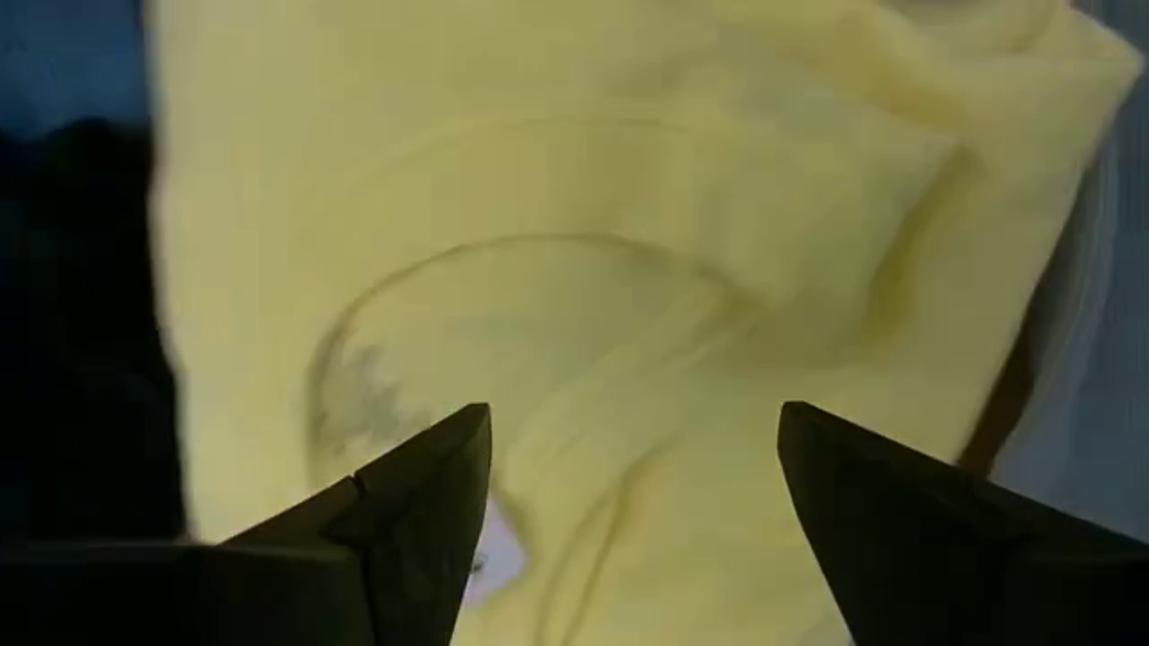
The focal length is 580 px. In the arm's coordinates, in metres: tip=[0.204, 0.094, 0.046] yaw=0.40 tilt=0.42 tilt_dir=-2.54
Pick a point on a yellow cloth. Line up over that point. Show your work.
Yellow cloth: pixel (593, 270)
Spot straight below the gripper: (672, 362)
Offset right in the image ≈ -0.020 m
Offset up in the image ≈ 0.020 m
Image right, in the arm's axes = (cos(yaw), sin(yaw)) = (cos(0.40), sin(0.40)) = (0.921, 0.389)
Image up, in the arm's axes = (-sin(yaw), cos(yaw)) = (-0.389, 0.921)
Move = offset right × image right + offset up × image up = -0.020 × (0.921, 0.389) + 0.020 × (-0.389, 0.921) = (-0.026, 0.011) m
Target = tip + move = (0.204, 0.094) + (-0.026, 0.011) = (0.178, 0.105) m
Length of the move = √((-0.026)² + 0.011²) = 0.028 m
Already lined up (within 0.02 m)? 0.028 ≥ 0.02, so no
